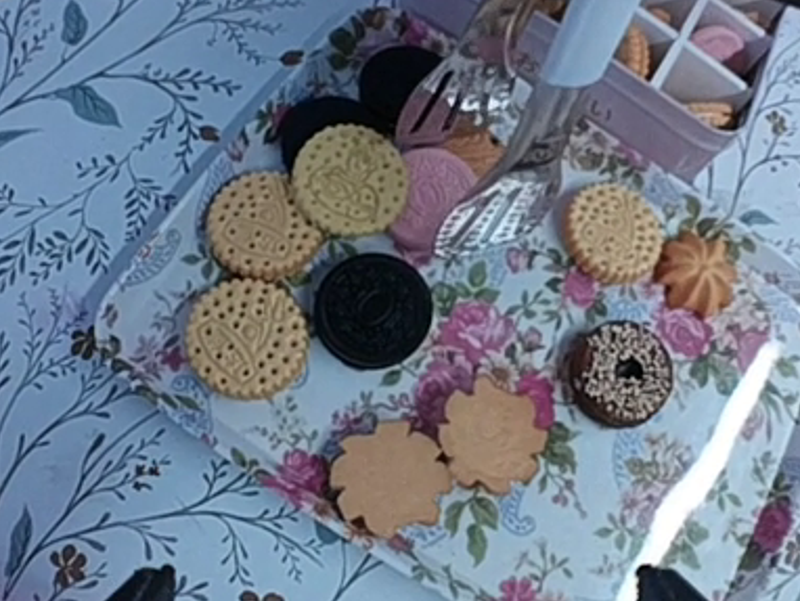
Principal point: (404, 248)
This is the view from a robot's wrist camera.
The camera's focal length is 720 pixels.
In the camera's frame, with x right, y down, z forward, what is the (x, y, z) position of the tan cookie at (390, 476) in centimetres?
(-0.5, 8.3, 25.2)
